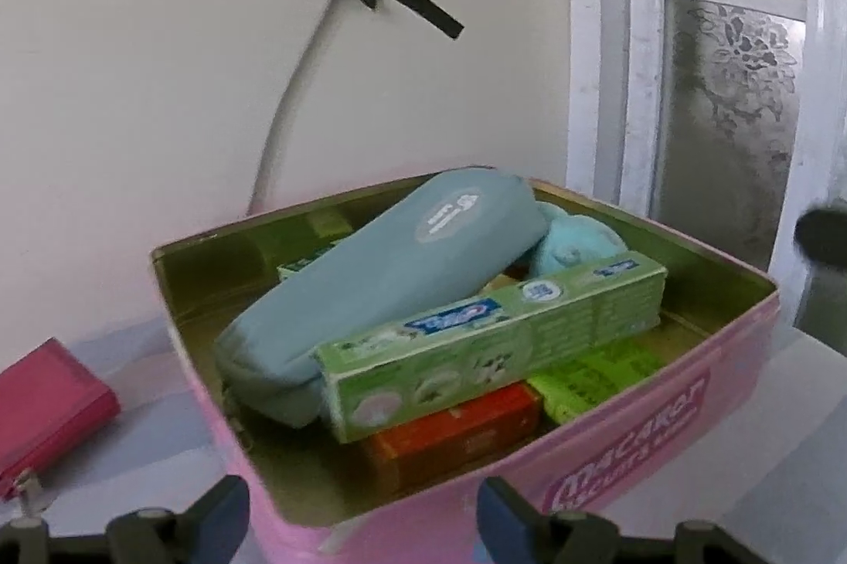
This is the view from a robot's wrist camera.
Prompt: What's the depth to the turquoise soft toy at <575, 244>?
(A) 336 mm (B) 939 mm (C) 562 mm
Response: (A) 336 mm

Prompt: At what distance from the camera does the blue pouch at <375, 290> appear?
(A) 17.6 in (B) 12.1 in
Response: (B) 12.1 in

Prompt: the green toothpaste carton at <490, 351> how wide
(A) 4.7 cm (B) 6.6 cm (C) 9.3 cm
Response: (A) 4.7 cm

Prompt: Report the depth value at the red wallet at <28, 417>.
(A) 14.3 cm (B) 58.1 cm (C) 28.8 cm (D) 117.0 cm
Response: (C) 28.8 cm

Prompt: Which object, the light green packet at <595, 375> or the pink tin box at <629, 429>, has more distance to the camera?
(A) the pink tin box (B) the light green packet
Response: (B) the light green packet

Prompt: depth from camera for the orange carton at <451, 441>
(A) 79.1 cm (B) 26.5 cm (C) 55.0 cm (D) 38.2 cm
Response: (B) 26.5 cm

